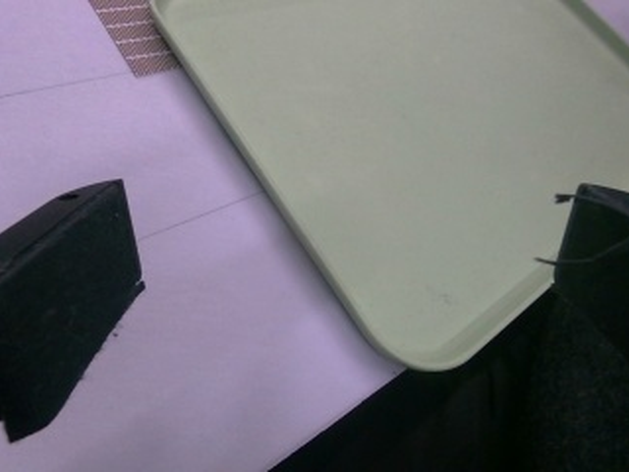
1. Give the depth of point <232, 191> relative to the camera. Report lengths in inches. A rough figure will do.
~8 in
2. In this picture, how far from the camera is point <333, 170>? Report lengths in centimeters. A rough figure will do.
~23 cm
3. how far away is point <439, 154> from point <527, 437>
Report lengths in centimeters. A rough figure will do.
~17 cm
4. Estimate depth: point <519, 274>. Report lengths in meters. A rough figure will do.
~0.23 m
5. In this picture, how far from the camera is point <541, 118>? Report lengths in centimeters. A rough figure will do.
~30 cm
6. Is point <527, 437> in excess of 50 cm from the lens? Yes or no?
no
